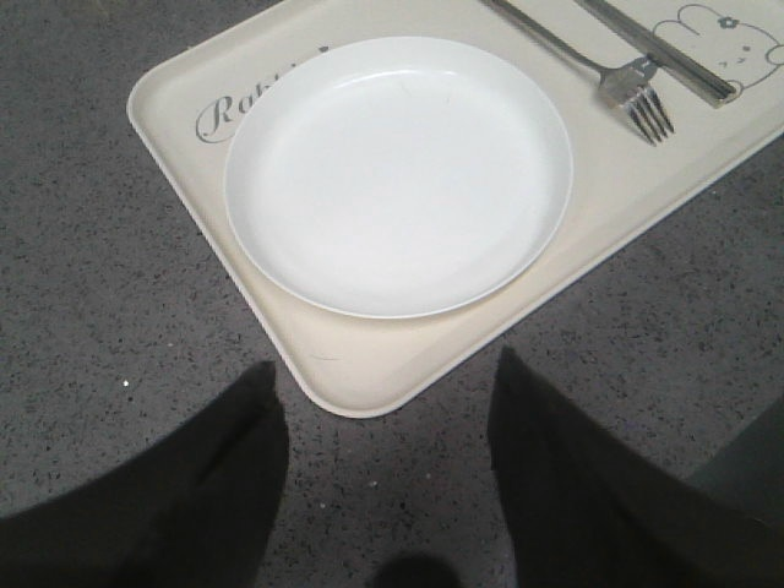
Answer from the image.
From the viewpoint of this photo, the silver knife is 35 centimeters away.
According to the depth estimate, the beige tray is 38 centimeters from the camera.
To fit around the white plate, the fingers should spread 18 centimeters.
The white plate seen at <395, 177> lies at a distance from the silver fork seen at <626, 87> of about 14 centimeters.
